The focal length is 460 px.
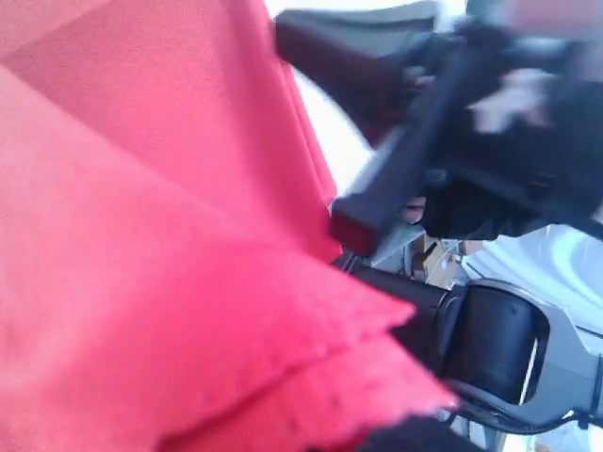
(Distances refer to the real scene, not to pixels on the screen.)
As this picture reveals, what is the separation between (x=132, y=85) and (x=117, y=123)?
2.0 centimetres

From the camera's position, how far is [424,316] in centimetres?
37.0

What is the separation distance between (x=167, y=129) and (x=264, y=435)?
20.8 cm

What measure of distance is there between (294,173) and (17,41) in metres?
0.182

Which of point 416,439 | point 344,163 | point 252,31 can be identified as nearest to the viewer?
point 416,439

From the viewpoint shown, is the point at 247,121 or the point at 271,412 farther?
the point at 247,121

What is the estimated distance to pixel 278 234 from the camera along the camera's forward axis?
1.077 feet

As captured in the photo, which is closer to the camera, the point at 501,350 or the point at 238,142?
the point at 238,142

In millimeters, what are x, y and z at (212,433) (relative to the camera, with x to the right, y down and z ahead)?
(-11, 30, 61)

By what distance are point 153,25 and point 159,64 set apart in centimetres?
1.8

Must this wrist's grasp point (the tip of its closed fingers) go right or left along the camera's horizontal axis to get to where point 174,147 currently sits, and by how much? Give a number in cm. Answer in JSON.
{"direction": "left", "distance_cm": 6.9}

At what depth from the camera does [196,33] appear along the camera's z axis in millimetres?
250

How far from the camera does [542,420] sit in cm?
30.7

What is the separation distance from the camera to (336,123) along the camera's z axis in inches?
15.85

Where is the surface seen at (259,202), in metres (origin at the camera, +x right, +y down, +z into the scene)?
(-0.027, -0.002, 0.310)

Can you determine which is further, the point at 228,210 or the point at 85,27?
the point at 228,210

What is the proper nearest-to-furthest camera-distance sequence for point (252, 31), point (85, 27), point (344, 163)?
point (85, 27) < point (252, 31) < point (344, 163)

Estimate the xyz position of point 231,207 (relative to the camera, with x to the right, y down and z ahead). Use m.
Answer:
(-0.043, 0.001, 0.293)

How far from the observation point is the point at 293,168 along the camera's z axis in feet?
1.055

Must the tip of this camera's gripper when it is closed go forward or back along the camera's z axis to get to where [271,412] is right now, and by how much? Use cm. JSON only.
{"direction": "back", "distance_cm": 5.3}

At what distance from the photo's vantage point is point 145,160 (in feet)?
0.779

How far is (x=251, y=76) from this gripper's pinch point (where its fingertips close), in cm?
20.0

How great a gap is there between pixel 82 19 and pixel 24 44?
2.7cm

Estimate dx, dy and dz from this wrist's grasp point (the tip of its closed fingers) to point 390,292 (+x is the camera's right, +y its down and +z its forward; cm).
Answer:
(7.5, 4.2, 27.4)

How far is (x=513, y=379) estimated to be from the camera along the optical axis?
32.8 cm

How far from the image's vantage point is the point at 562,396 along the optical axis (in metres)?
0.308

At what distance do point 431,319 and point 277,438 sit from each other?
33.0cm
